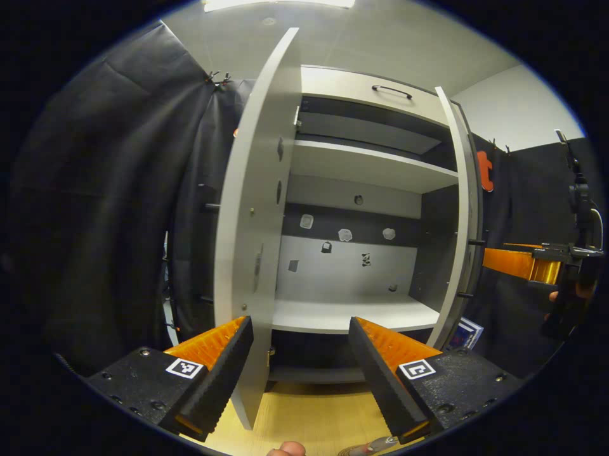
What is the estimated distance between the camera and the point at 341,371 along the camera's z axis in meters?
0.407

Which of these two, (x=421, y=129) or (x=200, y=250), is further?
(x=200, y=250)

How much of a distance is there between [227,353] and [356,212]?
0.627 meters

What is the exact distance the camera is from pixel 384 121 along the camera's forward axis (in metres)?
0.471

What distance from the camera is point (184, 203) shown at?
610mm

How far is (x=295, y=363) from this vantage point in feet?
1.449

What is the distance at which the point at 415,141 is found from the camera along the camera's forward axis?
542 mm

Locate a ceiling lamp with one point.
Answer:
(278, 3)

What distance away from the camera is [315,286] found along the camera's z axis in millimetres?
655

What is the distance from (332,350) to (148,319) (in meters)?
0.613

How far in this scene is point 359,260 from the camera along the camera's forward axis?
0.650 m

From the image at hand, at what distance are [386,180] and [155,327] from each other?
0.979m

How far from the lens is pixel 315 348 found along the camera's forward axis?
0.527 m

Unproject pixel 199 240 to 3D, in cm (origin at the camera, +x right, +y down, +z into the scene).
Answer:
(-37.6, 5.2, 65.8)

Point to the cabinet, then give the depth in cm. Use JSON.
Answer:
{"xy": [368, 171], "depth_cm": 53.2}

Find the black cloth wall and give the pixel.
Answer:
(101, 209)

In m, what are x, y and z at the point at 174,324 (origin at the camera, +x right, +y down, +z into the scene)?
(-0.522, 0.438, 0.601)

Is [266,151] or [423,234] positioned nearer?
[266,151]

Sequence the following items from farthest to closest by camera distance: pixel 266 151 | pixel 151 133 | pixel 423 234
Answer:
pixel 423 234 > pixel 151 133 > pixel 266 151

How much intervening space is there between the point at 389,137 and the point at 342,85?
25.9cm
